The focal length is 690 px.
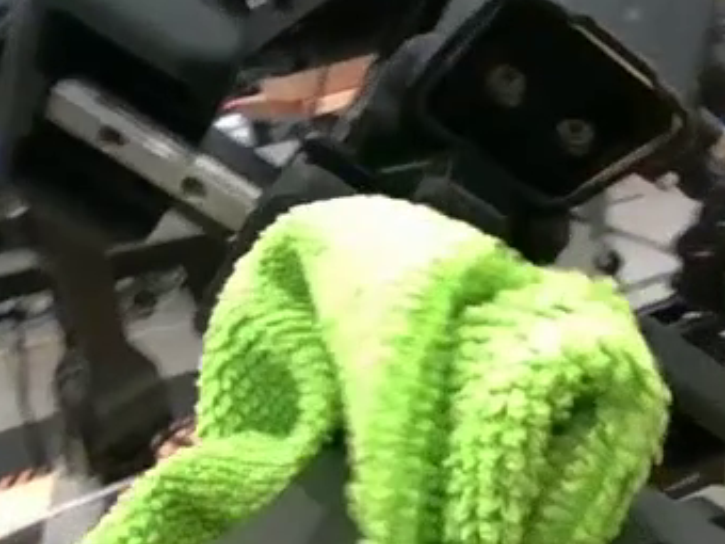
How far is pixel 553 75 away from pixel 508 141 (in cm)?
2.1

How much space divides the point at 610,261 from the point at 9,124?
10.250 feet

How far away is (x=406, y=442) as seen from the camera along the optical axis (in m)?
0.068

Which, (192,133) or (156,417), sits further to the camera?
(156,417)

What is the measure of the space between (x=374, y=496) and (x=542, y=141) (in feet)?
0.372

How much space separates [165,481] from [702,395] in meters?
0.123

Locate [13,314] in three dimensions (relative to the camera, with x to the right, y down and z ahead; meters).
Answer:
(-0.561, 0.070, 1.121)

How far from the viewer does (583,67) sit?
0.142m

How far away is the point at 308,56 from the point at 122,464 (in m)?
0.431

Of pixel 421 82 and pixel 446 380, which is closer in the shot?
pixel 446 380

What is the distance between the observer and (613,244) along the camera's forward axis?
3197 millimetres

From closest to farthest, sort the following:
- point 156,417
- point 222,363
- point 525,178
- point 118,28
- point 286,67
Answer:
1. point 222,363
2. point 118,28
3. point 525,178
4. point 286,67
5. point 156,417

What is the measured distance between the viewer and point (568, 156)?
158 mm

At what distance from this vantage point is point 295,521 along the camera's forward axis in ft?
0.216

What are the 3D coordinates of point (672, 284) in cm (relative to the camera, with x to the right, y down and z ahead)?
(34.2, 1.4, 75.1)

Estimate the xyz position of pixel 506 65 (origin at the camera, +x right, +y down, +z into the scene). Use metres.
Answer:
(0.031, -0.044, 0.150)

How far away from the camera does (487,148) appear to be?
16.7 centimetres

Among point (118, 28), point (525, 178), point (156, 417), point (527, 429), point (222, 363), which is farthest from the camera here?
point (156, 417)

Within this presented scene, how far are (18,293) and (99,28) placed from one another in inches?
41.12

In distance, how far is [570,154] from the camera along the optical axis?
0.516 ft

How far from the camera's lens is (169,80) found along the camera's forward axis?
153mm

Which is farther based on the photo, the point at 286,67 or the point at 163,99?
the point at 286,67

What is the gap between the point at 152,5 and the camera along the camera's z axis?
0.493 feet
